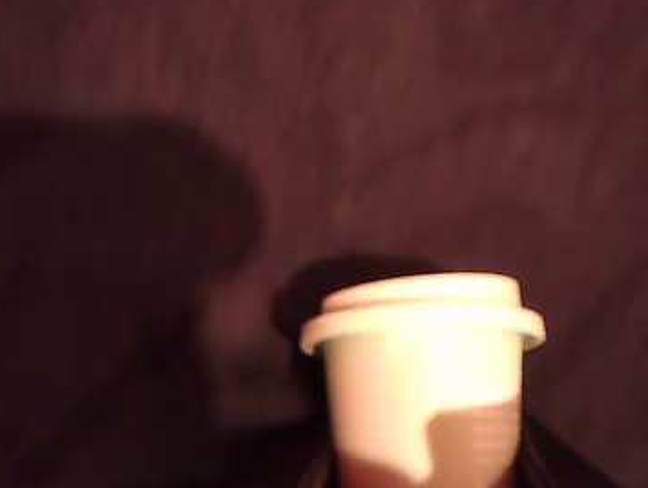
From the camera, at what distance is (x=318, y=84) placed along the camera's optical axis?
16.8cm

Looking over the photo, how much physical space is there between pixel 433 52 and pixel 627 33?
0.146ft

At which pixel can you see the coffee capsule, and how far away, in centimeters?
(422, 419), 10.4 centimeters

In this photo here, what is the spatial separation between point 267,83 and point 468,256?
54mm

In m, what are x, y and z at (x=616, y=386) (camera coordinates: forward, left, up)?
(0.145, -0.053, -0.026)

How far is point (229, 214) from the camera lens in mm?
155

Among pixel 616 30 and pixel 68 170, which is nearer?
pixel 68 170

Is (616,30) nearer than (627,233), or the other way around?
(627,233)

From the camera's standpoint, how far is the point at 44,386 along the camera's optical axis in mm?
141

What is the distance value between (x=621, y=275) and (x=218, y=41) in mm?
93

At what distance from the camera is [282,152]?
0.161 metres

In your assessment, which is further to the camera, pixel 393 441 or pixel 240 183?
pixel 240 183

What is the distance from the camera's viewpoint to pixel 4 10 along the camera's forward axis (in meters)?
0.171

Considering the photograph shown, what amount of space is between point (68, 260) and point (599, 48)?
11.8 centimetres

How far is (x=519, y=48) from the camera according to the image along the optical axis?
0.575 feet

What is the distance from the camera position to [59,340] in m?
0.144

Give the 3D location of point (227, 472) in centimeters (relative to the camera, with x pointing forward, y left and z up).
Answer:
(13.6, 1.6, -3.7)

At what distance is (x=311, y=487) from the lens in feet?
0.327
